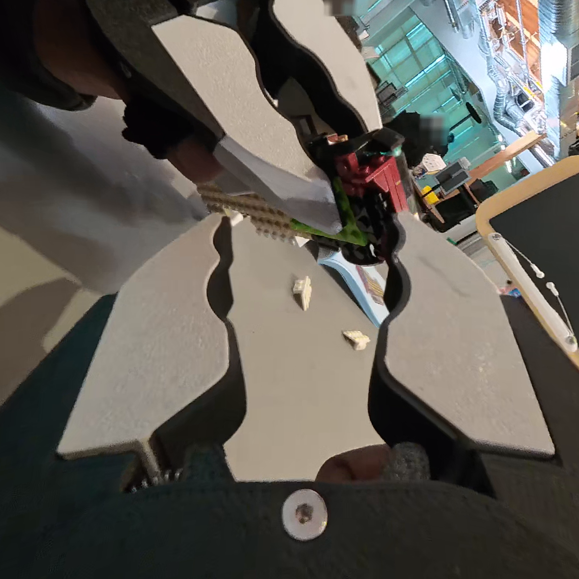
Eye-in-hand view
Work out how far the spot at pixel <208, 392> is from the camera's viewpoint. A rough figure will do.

7 cm

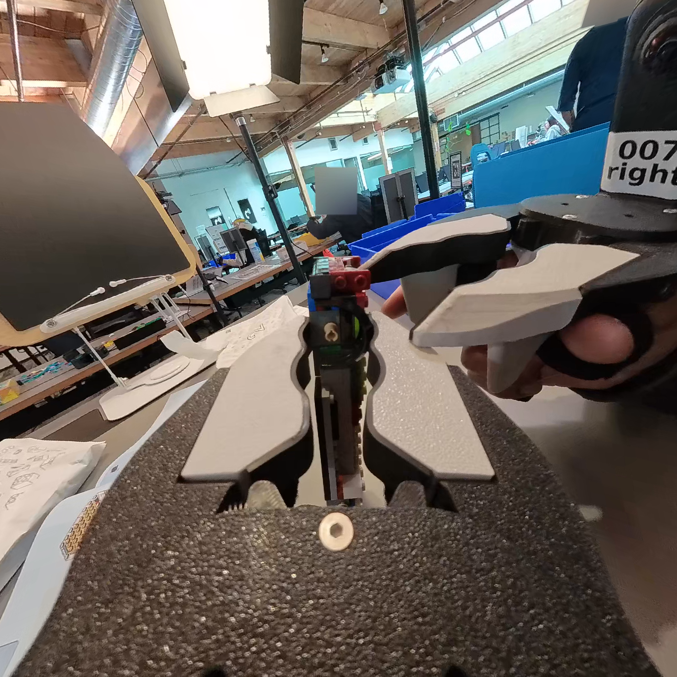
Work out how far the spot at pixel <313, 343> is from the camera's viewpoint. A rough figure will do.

12 cm

